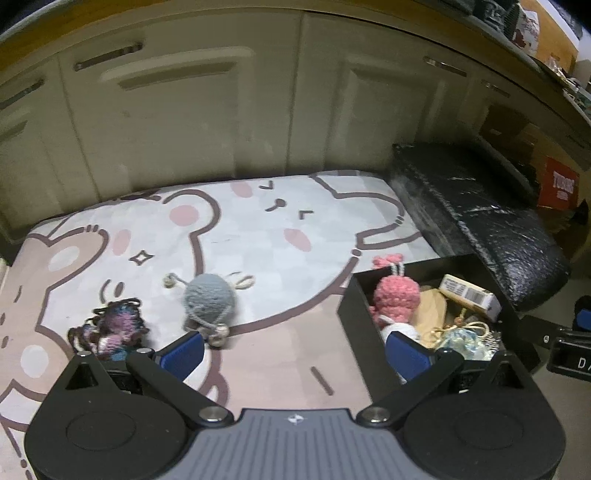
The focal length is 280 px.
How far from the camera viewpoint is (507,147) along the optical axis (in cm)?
49.8

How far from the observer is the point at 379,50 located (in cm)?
30.9

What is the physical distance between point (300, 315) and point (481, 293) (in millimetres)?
211

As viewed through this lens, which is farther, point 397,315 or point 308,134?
point 308,134

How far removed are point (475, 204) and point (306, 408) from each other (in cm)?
37.7

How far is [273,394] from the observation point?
0.817 feet

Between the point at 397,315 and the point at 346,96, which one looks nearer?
the point at 397,315

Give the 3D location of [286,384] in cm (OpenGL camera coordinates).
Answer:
(-0.9, -11.1, -25.7)

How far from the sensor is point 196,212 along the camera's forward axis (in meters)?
0.390

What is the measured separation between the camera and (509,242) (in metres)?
0.317

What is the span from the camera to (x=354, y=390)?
0.842 feet

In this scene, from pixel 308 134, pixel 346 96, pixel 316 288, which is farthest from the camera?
pixel 308 134

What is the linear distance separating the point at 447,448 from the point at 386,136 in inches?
20.49

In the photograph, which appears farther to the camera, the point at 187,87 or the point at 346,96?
the point at 346,96

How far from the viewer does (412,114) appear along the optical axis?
42.1 cm

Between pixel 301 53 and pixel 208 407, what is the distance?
42.0 cm

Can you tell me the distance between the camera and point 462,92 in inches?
15.15

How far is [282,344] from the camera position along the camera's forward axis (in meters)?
0.284

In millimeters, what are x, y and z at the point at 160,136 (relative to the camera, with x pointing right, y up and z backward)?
(-206, 207, -352)

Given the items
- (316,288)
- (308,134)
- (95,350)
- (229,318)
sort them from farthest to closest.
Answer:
(308,134) > (316,288) > (229,318) > (95,350)

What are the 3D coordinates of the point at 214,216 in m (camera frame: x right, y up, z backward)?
(-0.118, 0.081, -0.389)

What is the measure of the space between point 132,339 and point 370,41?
1.633 ft

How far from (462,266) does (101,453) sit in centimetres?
39.7
